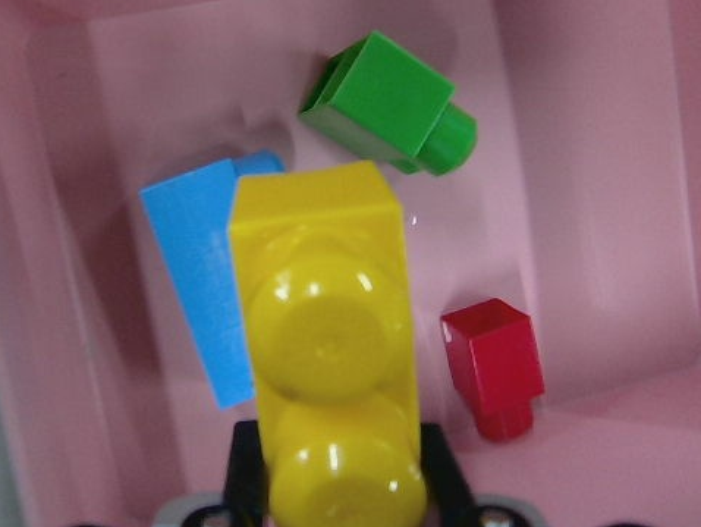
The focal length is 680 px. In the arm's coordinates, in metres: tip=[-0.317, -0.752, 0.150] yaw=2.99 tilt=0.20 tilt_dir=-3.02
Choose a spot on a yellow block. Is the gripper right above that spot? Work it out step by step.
Yellow block: pixel (317, 237)
Where the gripper would land: (347, 458)
Gap right in the image ≈ -0.010 m
Gap up in the image ≈ 0.054 m
Image right, in the arm's axes = (cos(yaw), sin(yaw)) = (cos(2.99), sin(2.99)) = (-0.989, 0.151)
Image up, in the arm's axes = (-sin(yaw), cos(yaw)) = (-0.151, -0.989)
Move = gap right × image right + gap up × image up = -0.010 × (-0.989, 0.151) + 0.054 × (-0.151, -0.989) = (0.002, -0.055) m
Goal = tip + move = (-0.317, -0.752) + (0.002, -0.055) = (-0.315, -0.807) m
Length of the move = √(0.002² + (-0.055)²) = 0.055 m
Lined up (within 0.02 m)? 0.055 ≥ 0.02, so no
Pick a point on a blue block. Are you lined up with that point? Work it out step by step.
Blue block: pixel (188, 207)
Where the gripper would land: (347, 458)
Gap right in the image ≈ -0.032 m
Gap up in the image ≈ 0.055 m
Image right, in the arm's axes = (cos(yaw), sin(yaw)) = (cos(2.99), sin(2.99)) = (-0.989, 0.151)
Image up, in the arm's axes = (-sin(yaw), cos(yaw)) = (-0.151, -0.989)
Move = gap right × image right + gap up × image up = -0.032 × (-0.989, 0.151) + 0.055 × (-0.151, -0.989) = (0.023, -0.059) m
Goal = tip + move = (-0.317, -0.752) + (0.023, -0.059) = (-0.294, -0.811) m
Length of the move = √(0.023² + (-0.059)²) = 0.063 m
Lined up (within 0.02 m)? 0.063 ≥ 0.02, so no
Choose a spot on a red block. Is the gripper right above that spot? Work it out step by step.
Red block: pixel (490, 336)
Where the gripper would land: (347, 458)
Gap right in the image ≈ 0.099 m
Gap up in the image ≈ -0.007 m (measured parallel to the ground, though from here the point appears above the landing spot)
Image right, in the arm's axes = (cos(yaw), sin(yaw)) = (cos(2.99), sin(2.99)) = (-0.989, 0.151)
Image up, in the arm's axes = (-sin(yaw), cos(yaw)) = (-0.151, -0.989)
Move = gap right × image right + gap up × image up = 0.099 × (-0.989, 0.151) + (-0.007) × (-0.151, -0.989) = (-0.097, 0.022) m
Goal = tip + move = (-0.317, -0.752) + (-0.097, 0.022) = (-0.414, -0.730) m
Length of the move = √((-0.097)² + 0.022²) = 0.099 m
Lined up (within 0.02 m)? 0.099 ≥ 0.02, so no
